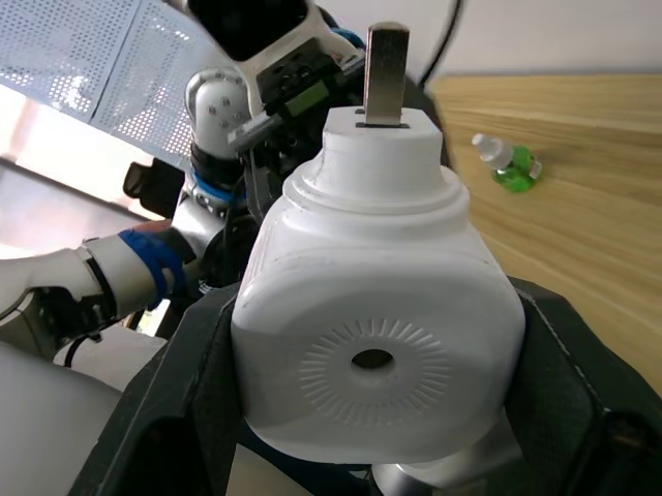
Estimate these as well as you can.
> Estimate the camera's range to the surface at column 215, row 308. (in cm) Roughly is fine. Number only.
8
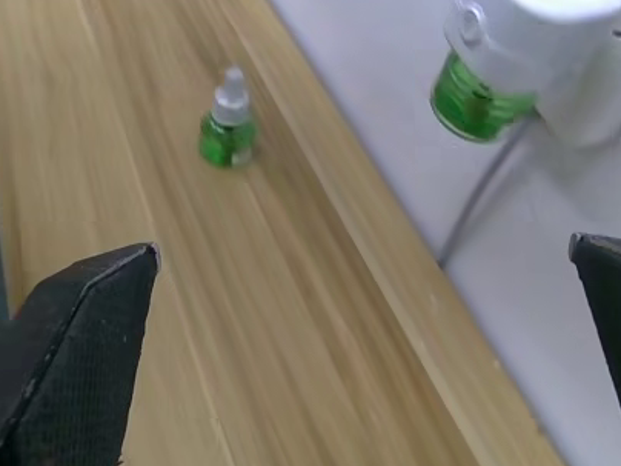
> Estimate the camera's range to the surface at column 403, row 423. (in cm) Roughly is fine. Number only.
37
